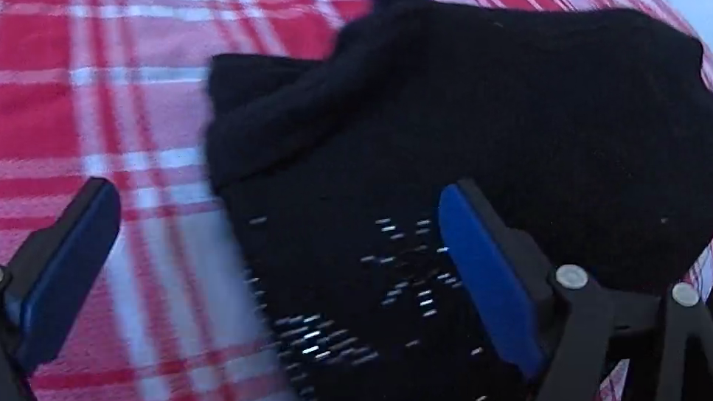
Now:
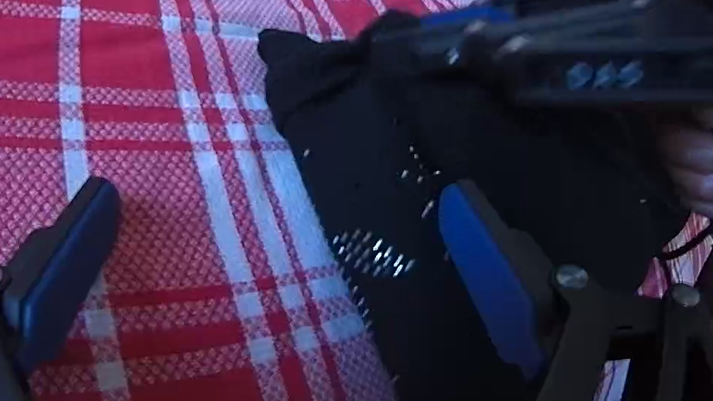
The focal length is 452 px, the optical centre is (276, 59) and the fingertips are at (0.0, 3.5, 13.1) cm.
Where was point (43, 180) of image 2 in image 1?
out of view
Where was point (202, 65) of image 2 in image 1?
[116, 121]
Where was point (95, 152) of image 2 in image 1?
out of view
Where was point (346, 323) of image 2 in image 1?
out of view
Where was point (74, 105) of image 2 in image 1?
out of view
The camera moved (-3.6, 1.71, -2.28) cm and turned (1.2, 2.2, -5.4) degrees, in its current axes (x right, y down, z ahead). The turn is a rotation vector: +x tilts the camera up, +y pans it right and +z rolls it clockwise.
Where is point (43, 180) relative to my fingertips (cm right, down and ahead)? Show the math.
In image 1: out of view, so can't triangulate
Depth by eye ≈ 11.1 cm
Right of the camera ≈ -6.5 cm
Down from the camera ≈ 3.4 cm
Offset = (right, down, depth) - fingertips = (-6.5, 3.4, 11.1) - (0.0, 3.5, 13.1) = (-6.5, -0.1, -2.0) cm
Between the fingers? no
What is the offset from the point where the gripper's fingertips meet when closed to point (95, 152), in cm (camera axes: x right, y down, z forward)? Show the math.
In image 1: out of view, so can't triangulate
Depth by eye ≈ 12.5 cm
Right of the camera ≈ -5.4 cm
Down from the camera ≈ 2.8 cm
Offset = (right, down, depth) - fingertips = (-5.4, 2.8, 12.5) - (0.0, 3.5, 13.1) = (-5.4, -0.7, -0.6) cm
Between the fingers? no
